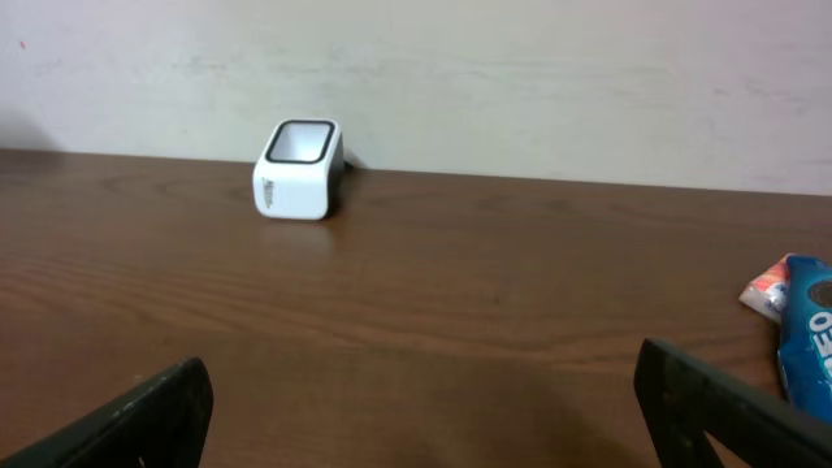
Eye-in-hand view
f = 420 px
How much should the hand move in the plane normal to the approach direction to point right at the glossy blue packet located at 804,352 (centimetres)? 27.0 to the right; 12.5 down
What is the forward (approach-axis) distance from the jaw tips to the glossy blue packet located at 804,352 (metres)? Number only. 0.159
